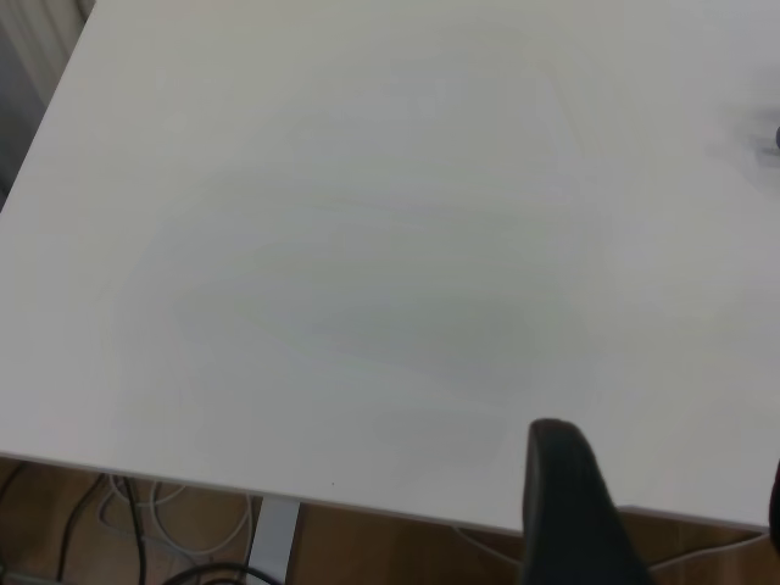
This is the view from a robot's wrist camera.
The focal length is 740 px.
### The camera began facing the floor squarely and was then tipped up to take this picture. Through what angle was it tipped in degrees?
about 27°

